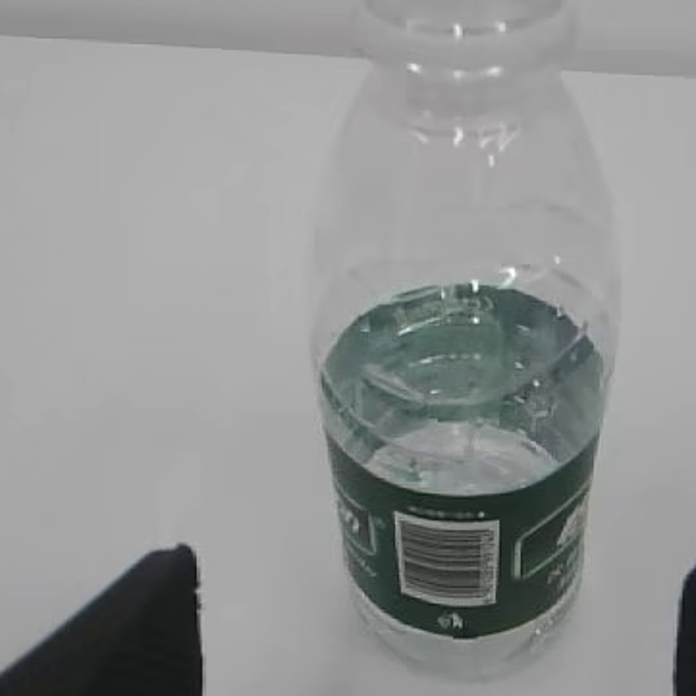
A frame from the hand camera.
jaw tip to the bottle distance (cm): 5
